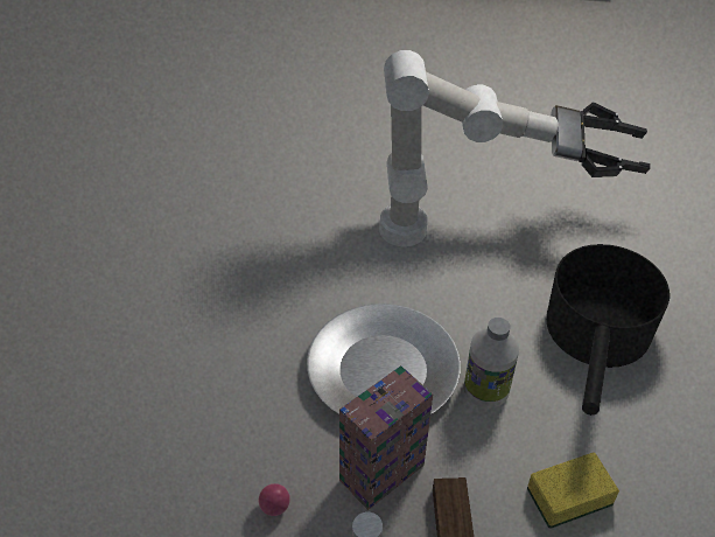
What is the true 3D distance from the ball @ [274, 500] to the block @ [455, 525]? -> 0.23 m.
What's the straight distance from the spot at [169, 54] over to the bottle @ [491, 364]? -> 1.07 m.
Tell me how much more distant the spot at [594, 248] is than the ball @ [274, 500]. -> 0.24 m.
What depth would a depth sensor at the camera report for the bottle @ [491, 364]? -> 1.18 m.
